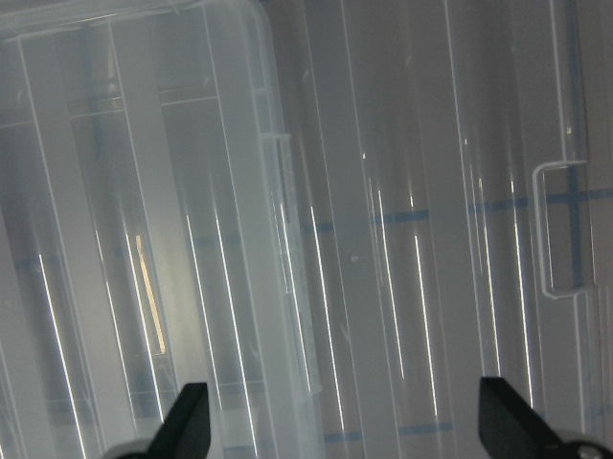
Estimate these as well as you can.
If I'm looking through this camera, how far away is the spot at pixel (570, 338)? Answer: 18.9 inches.
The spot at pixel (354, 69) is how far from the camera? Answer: 17.5 inches.
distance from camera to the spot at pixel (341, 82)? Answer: 17.6 inches.
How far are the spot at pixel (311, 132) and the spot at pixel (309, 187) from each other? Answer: 2.2 inches.
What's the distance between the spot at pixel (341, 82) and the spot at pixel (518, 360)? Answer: 13.9 inches.
